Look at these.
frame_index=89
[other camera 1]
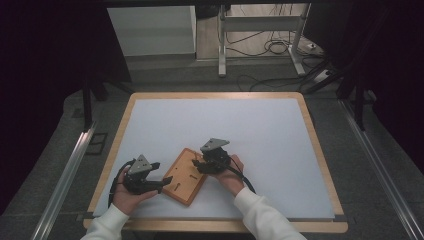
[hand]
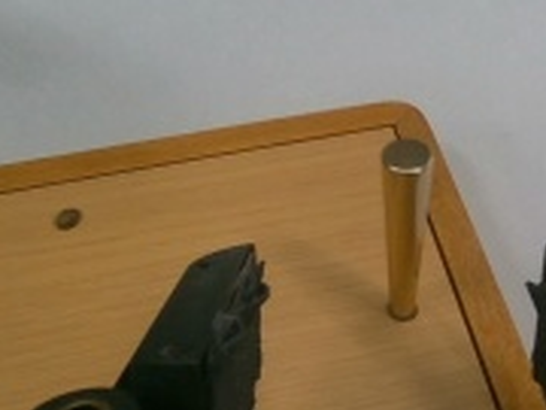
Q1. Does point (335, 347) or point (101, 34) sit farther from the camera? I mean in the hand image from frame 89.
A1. point (101, 34)

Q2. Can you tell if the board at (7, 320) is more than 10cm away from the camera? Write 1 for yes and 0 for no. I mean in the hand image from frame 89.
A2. 1

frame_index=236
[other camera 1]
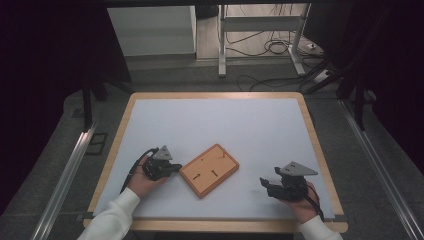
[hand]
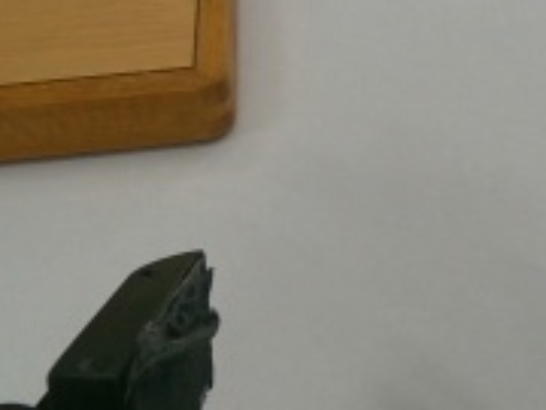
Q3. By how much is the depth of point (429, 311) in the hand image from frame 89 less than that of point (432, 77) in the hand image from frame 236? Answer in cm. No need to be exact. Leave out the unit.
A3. 8

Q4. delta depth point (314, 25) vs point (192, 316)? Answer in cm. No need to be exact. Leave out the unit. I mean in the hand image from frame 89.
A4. 14

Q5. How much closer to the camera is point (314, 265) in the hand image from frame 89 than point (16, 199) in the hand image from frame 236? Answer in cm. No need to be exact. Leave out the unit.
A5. 6

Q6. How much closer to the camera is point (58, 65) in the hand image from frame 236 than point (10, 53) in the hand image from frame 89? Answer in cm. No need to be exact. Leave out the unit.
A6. 3

